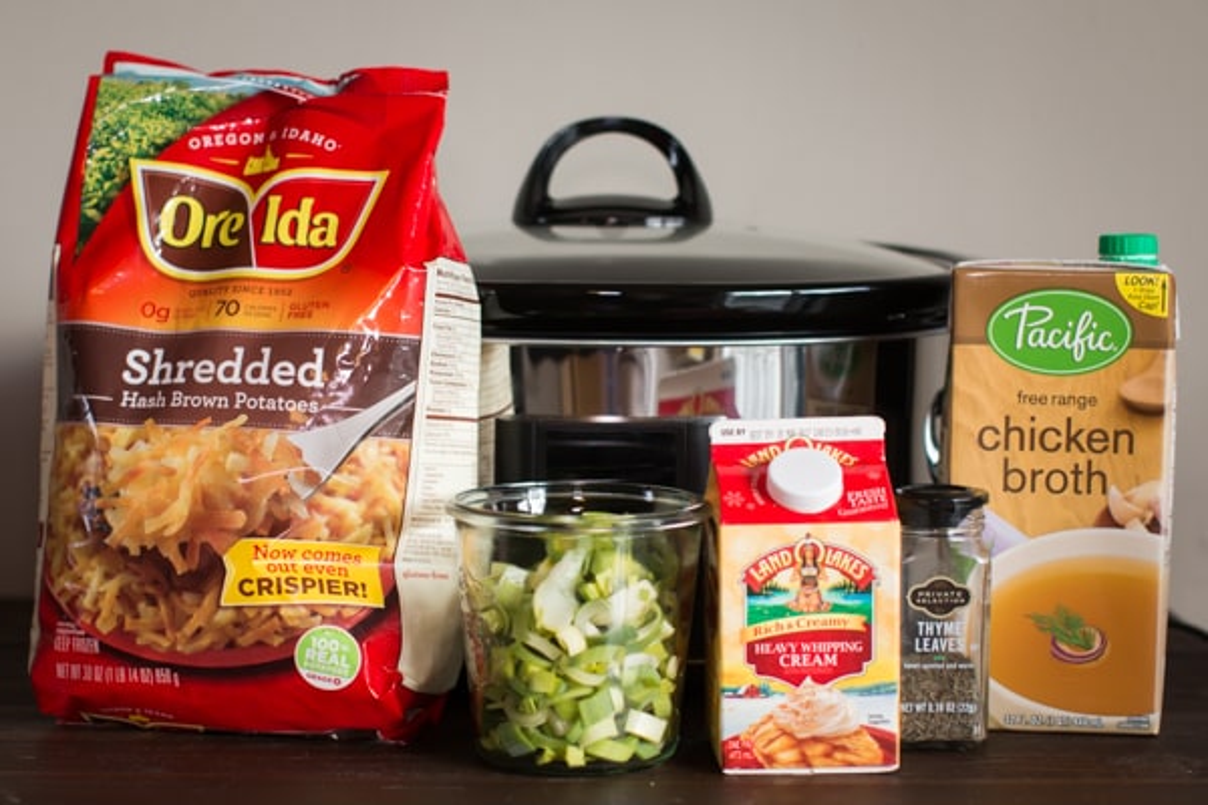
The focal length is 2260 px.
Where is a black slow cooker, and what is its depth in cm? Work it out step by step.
Pixel: (691, 327)
Endpoints: (482, 314), (945, 347)
Size in pixels = sqrt((945 - 482)**2 + (347 - 314)**2) = 464 px
Actual size ~ 20.5 cm
Depth = focal length * actual size / size in pixels = 2260 * 20.5 / 464 = 99.8 cm
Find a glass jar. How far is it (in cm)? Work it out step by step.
Pixel: (576, 620)
Endpoints: (570, 773), (584, 481)
Size in pixels = sqrt((584 - 570)**2 + (773 - 481)**2) = 292 px
Actual size ~ 11.8 cm
Depth = focal length * actual size / size in pixels = 2260 * 11.8 / 292 = 91.3 cm
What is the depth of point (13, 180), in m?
1.237
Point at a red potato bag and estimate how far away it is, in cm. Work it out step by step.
Pixel: (224, 405)
Endpoints: (242, 731), (266, 73)
Size in pixels = sqrt((266 - 242)**2 + (731 - 73)**2) = 658 px
Actual size ~ 27.8 cm
Depth = focal length * actual size / size in pixels = 2260 * 27.8 / 658 = 95.5 cm
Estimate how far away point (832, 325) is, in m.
1.000
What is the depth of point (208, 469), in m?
0.941
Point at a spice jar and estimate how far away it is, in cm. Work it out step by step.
Pixel: (945, 616)
Endpoints: (943, 486), (945, 745)
Size in pixels = sqrt((945 - 943)**2 + (745 - 486)**2) = 259 px
Actual size ~ 10.7 cm
Depth = focal length * actual size / size in pixels = 2260 * 10.7 / 259 = 93.4 cm
